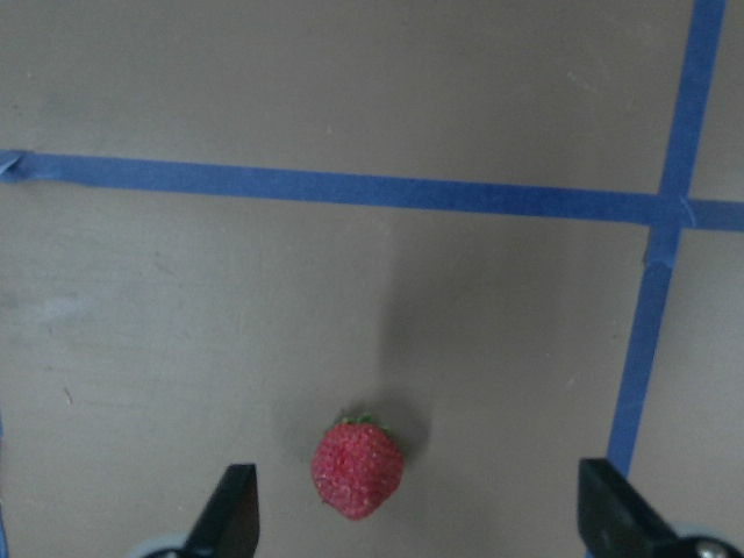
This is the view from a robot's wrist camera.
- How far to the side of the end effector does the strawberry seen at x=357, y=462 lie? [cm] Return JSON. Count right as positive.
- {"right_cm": -1.8}
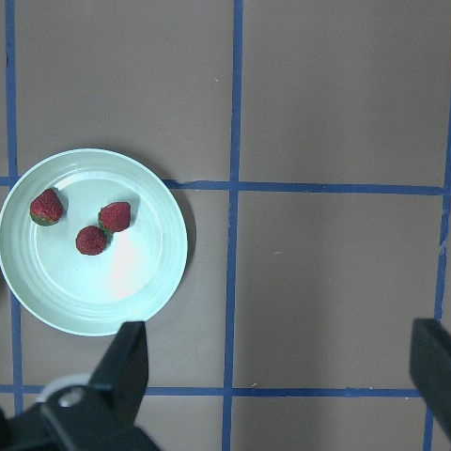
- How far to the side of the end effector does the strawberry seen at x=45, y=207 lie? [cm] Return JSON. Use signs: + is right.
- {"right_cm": -22.5}
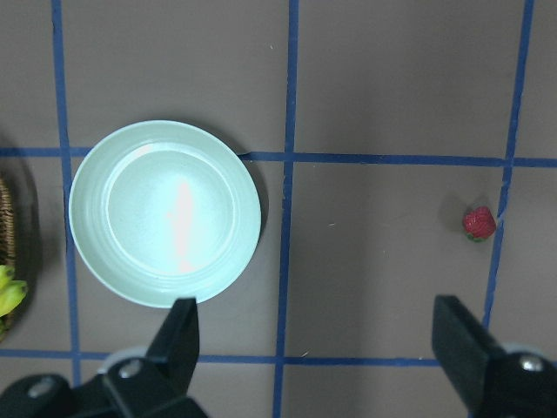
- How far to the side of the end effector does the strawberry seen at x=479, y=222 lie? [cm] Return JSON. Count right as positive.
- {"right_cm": 18.7}
